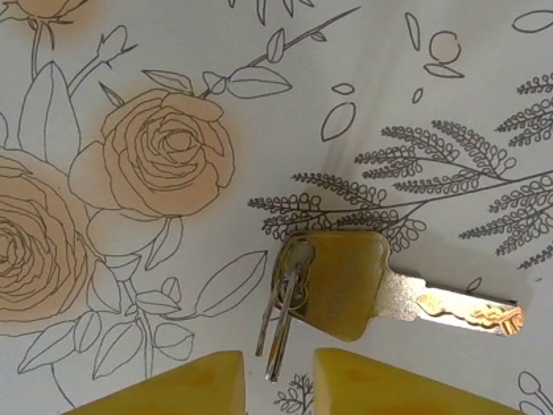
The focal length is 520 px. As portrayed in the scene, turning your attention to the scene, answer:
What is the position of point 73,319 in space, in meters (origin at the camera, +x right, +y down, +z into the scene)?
(-0.045, 0.024, 0.114)

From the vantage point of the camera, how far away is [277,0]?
9.2 centimetres

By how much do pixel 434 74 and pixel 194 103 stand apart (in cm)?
4.6

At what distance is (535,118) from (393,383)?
0.187 ft

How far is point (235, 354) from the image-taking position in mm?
88

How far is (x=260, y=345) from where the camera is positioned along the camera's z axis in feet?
0.38

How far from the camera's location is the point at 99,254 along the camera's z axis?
0.358ft

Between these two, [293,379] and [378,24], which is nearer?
[378,24]

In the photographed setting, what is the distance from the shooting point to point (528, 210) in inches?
4.04

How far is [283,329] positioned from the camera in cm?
11.1

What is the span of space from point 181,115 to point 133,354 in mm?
55

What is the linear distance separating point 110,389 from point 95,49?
0.07 meters

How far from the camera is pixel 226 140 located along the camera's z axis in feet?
0.33

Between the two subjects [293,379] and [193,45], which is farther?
[293,379]

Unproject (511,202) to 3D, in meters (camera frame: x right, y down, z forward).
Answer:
(0.047, -0.001, 0.102)

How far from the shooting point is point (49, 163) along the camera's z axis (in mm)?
103
